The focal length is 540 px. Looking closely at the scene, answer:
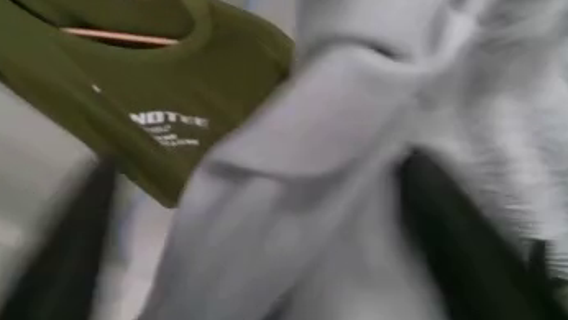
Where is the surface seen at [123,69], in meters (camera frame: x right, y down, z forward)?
(-0.148, -0.084, 0.480)

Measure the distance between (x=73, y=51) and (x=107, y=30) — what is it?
1.53 inches

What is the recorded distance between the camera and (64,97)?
49.8 cm

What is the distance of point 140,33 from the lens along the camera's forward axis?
0.451 metres

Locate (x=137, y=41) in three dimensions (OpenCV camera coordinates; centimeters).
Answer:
(-12.9, -10.4, 45.8)

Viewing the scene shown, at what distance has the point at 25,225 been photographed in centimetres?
115.7

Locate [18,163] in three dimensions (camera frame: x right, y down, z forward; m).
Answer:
(-0.582, 0.007, 1.104)

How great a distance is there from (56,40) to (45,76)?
1.79 inches

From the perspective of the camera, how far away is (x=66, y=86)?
1.592 feet

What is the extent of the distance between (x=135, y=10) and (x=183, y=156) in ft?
0.742

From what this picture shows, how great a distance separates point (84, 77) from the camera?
482 millimetres

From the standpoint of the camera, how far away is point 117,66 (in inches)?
18.70

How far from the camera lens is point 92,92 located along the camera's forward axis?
501 millimetres

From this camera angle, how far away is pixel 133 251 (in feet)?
4.567

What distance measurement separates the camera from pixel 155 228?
1.388 meters
